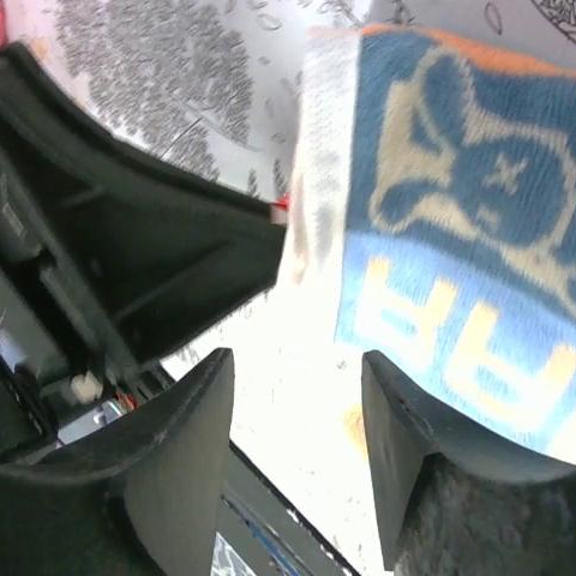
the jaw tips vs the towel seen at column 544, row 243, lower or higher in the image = lower
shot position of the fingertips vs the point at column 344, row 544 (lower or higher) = higher
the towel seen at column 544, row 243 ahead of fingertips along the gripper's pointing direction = 0.6 in
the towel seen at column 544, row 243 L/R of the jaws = right
